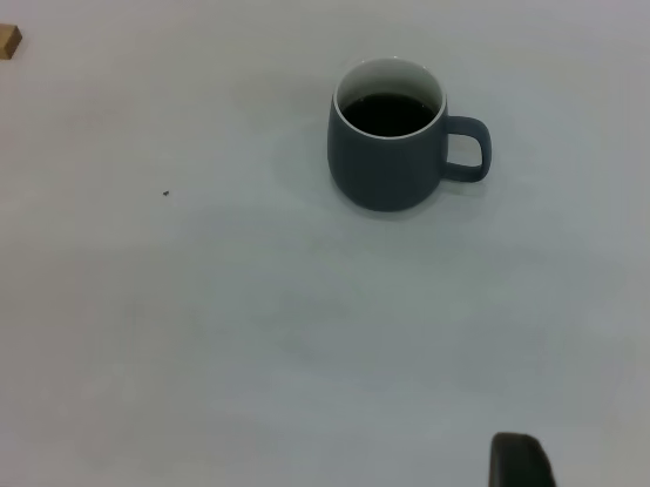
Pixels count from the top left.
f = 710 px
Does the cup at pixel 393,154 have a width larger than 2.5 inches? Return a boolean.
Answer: True
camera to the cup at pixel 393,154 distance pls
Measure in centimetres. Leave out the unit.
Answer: 50.8
